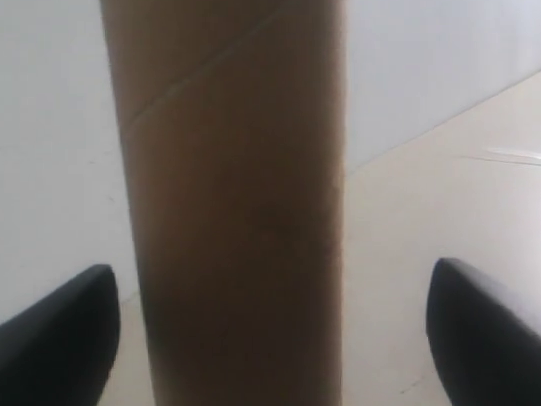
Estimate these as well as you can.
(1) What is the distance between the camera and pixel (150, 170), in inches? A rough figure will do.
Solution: Its depth is about 4 in.
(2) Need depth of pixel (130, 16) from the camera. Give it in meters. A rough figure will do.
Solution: Roughly 0.09 m from the viewpoint.
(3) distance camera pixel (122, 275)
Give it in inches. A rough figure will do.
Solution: About 16 in.
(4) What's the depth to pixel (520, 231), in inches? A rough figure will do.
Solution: That's 19 in.
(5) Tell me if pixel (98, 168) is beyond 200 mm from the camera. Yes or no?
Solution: yes
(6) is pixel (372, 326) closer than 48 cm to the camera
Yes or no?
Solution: yes
